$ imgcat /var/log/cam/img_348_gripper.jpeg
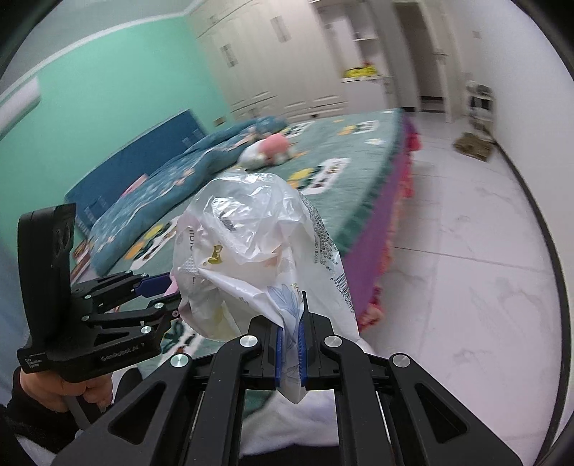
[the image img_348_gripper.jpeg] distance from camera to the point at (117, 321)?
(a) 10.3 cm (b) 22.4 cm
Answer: (a)
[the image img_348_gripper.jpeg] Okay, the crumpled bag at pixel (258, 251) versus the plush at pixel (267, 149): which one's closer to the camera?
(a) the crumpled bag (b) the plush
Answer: (a)
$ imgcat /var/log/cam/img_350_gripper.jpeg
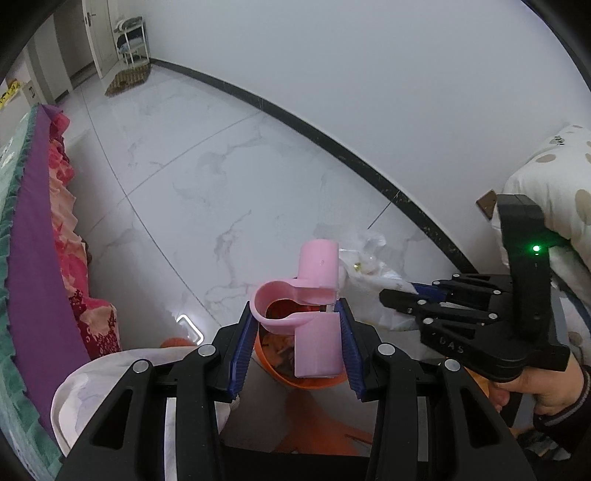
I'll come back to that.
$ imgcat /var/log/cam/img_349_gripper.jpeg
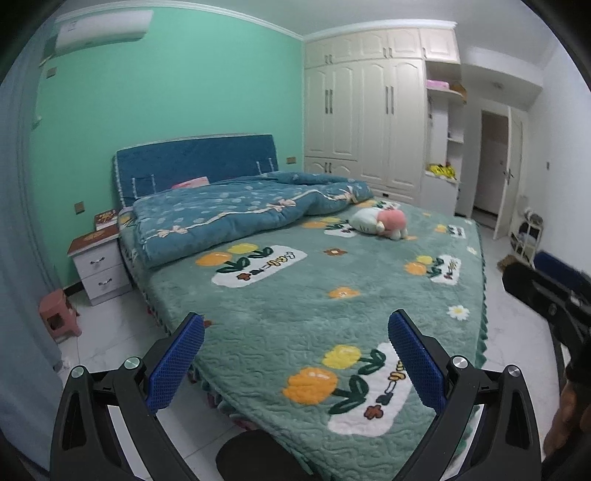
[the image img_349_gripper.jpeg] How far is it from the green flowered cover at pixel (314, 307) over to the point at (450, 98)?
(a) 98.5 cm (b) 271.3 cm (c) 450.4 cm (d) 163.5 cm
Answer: (b)
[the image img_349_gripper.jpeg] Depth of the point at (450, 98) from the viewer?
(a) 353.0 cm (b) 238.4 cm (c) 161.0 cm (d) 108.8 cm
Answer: (c)
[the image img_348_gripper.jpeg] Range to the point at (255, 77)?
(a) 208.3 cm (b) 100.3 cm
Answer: (a)
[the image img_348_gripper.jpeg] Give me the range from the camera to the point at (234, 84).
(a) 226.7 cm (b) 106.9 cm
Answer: (a)
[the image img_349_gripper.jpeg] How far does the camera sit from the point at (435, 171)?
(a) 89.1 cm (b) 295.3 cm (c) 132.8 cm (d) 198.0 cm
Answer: (d)
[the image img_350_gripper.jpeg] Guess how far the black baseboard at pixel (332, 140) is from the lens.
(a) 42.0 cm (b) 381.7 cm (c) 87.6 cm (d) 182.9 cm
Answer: (c)
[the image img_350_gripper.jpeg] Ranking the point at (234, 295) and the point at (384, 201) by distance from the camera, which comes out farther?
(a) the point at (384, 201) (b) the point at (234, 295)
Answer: (a)
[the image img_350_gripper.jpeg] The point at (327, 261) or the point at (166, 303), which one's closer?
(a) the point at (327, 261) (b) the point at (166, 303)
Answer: (a)
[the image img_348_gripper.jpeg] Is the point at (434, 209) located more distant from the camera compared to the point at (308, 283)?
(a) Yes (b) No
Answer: (a)
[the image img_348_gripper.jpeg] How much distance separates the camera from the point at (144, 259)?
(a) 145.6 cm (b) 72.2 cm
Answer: (b)
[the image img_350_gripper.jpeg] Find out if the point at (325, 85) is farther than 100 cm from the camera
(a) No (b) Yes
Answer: (a)
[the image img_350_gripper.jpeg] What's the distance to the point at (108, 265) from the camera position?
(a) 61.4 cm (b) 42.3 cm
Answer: (a)
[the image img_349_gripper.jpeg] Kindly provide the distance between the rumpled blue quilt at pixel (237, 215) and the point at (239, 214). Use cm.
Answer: 1.7 cm
